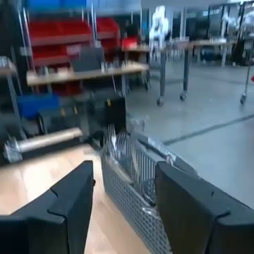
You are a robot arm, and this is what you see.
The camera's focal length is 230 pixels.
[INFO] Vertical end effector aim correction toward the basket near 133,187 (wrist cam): down
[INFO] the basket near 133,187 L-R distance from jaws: right by 5.6 cm
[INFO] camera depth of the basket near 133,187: 50.9 cm
